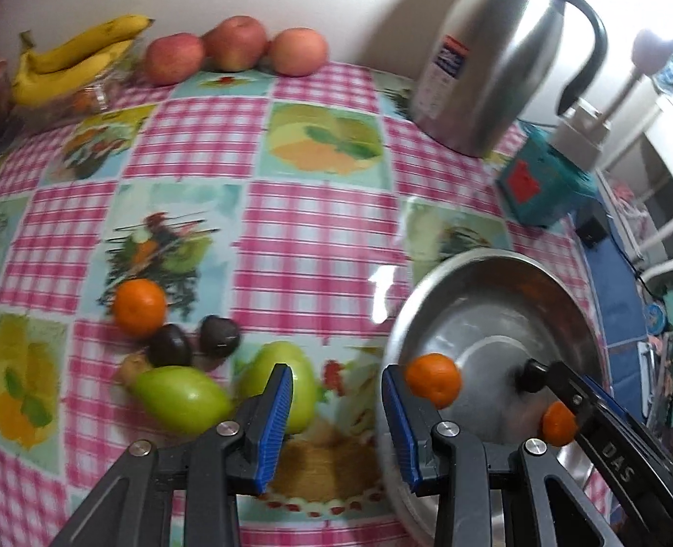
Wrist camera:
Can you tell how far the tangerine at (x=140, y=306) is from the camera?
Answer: 5.5 in
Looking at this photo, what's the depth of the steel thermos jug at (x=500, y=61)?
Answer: 7.8 in
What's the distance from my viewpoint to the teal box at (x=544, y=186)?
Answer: 8.9 in
